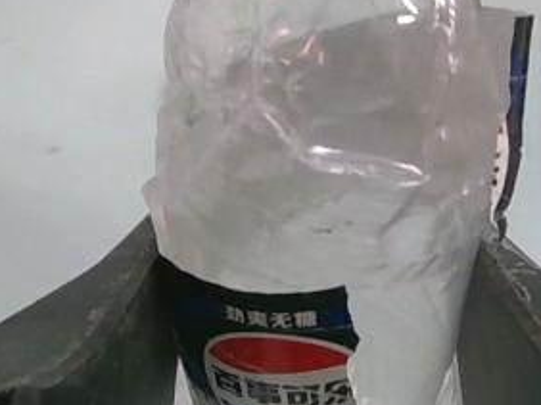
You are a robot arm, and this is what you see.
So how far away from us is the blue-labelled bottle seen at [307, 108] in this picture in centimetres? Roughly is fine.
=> 10 centimeters
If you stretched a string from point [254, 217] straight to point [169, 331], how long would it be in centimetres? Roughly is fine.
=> 3 centimeters
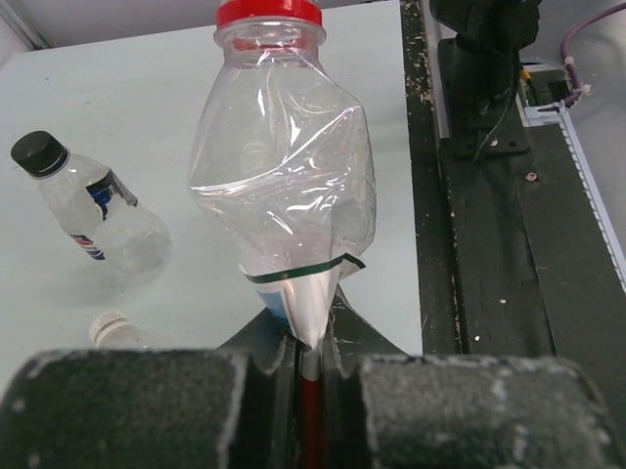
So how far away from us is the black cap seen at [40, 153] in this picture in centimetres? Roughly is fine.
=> 26 centimeters
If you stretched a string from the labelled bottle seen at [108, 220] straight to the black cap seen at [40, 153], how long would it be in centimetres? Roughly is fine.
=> 7 centimeters
